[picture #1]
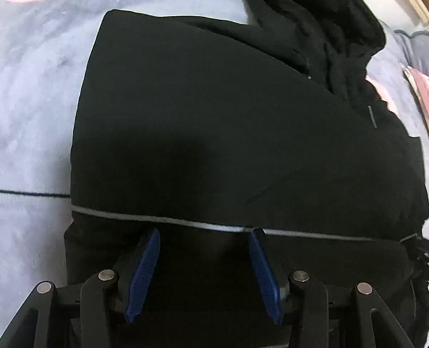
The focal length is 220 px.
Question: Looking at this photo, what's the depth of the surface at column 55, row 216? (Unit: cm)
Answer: The surface at column 55, row 216 sits about 10.1 centimetres away.

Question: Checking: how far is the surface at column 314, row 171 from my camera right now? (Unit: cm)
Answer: Maybe 15.5 centimetres.

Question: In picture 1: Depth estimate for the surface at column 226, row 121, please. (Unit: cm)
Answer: Maybe 13.3 centimetres.

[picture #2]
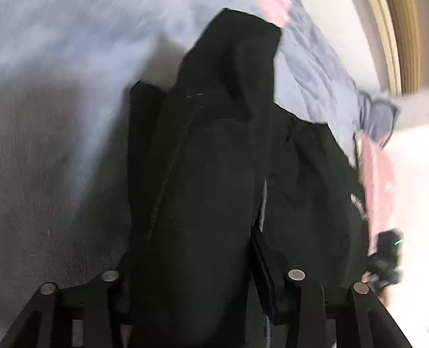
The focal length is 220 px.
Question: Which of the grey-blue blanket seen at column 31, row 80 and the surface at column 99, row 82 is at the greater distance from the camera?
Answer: I'd go with the surface at column 99, row 82.

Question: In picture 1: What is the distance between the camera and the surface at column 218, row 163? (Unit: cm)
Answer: It's about 12.7 centimetres away.

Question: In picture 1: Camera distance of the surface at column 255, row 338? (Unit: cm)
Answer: It's about 10.2 centimetres away.

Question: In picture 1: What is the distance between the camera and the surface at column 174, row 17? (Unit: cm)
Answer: Close to 17.1 centimetres.

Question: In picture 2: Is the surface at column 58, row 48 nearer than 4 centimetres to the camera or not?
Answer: no

